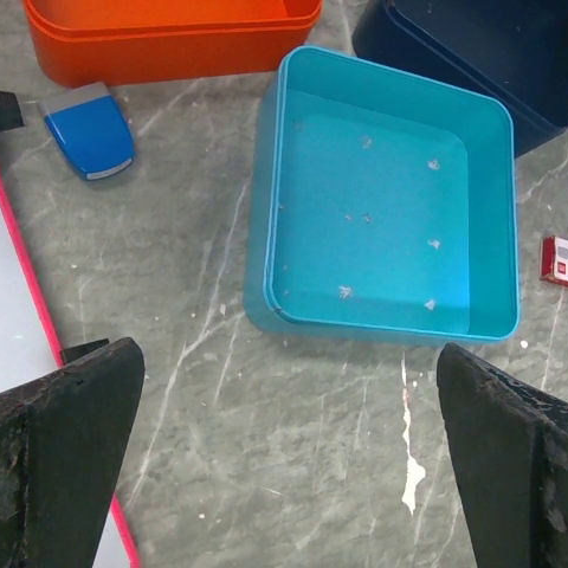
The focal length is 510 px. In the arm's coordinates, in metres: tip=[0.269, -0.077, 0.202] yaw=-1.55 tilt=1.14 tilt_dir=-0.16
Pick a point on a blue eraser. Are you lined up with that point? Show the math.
Blue eraser: pixel (88, 128)
Where the gripper would land if lowered vertically: (190, 374)
Offset right in the image ~ -0.074 m
Offset up in the image ~ 0.145 m
Image right, in the arm's axes = (cos(yaw), sin(yaw)) = (cos(-1.55), sin(-1.55)) = (0.021, -1.000)
Image up, in the arm's axes = (-sin(yaw), cos(yaw)) = (1.000, 0.021)
Move = offset right * image right + offset up * image up = -0.074 * (0.021, -1.000) + 0.145 * (1.000, 0.021) = (0.143, 0.077) m
Goal = tip + move = (0.269, -0.077) + (0.143, 0.077) = (0.412, 0.000) m
Distance to move = sqrt(0.143**2 + 0.077**2) = 0.162 m
Lined up (within 0.02 m)? 0.162 >= 0.02, so no
